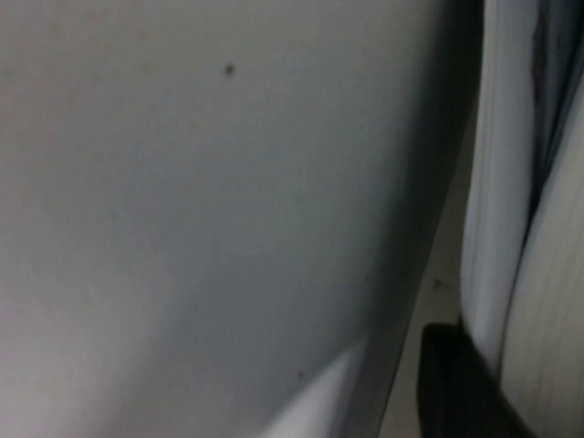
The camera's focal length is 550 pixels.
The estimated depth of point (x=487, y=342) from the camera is 0.100 meters.
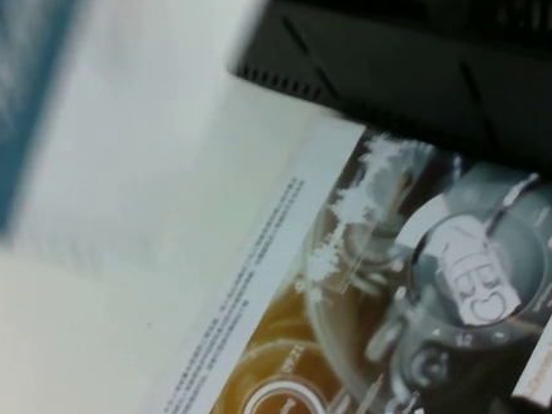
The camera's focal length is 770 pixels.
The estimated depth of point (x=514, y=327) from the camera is 0.292 meters.
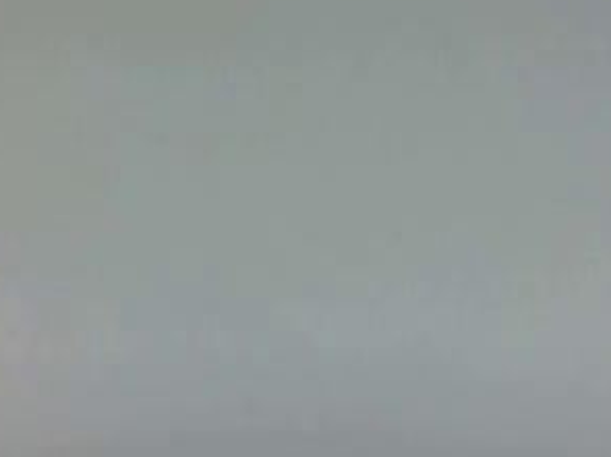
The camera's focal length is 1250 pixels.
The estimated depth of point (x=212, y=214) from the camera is 0.356 meters.
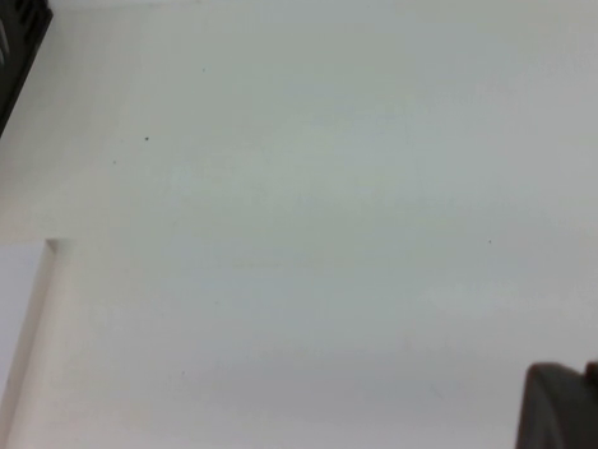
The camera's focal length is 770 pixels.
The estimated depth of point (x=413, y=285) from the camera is 0.387 meters.
